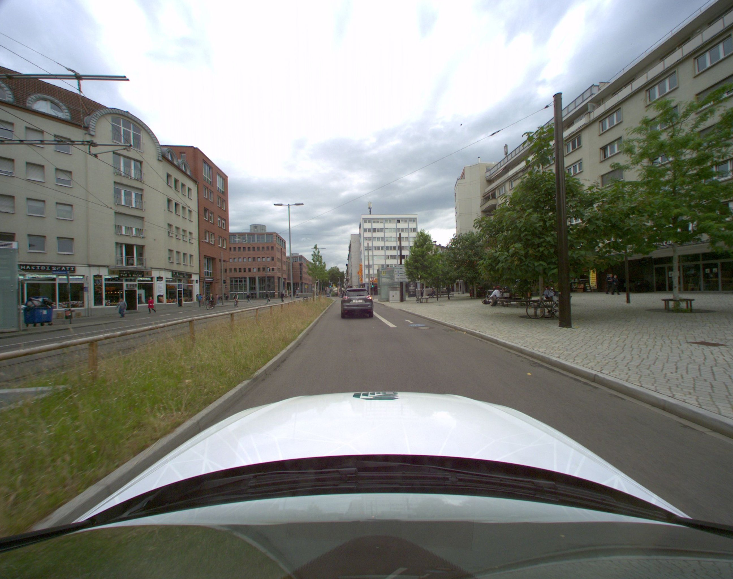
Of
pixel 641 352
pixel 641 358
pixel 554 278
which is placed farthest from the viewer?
pixel 554 278

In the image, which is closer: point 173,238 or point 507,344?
point 507,344

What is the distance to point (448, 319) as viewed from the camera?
12896mm

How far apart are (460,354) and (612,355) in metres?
2.86

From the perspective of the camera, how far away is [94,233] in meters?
25.3

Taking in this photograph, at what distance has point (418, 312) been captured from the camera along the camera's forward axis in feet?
55.8

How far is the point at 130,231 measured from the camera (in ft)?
92.4

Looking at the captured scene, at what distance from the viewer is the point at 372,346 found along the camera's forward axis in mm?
7622

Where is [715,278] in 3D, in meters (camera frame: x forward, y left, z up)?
(21.84, -27.35, 0.74)

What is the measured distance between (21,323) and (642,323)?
2749 centimetres

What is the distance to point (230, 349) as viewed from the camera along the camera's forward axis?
5.55m

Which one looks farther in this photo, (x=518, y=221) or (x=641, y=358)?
(x=518, y=221)

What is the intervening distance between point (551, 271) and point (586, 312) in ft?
16.3

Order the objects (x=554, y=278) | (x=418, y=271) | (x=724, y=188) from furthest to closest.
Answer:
(x=418, y=271) > (x=724, y=188) > (x=554, y=278)

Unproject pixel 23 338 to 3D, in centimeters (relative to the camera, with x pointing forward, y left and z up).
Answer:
(1226, 1555, -223)

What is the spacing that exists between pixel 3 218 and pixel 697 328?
41.6 meters

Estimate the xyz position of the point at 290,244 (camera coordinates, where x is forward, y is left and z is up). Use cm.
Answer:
(2244, 663, 352)

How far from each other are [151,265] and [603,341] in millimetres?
37092

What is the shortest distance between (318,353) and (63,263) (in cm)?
3095

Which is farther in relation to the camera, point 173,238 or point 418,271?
point 173,238

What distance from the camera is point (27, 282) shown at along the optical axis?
46.7 ft

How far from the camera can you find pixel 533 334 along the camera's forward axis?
8.18m

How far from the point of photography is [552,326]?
958 centimetres
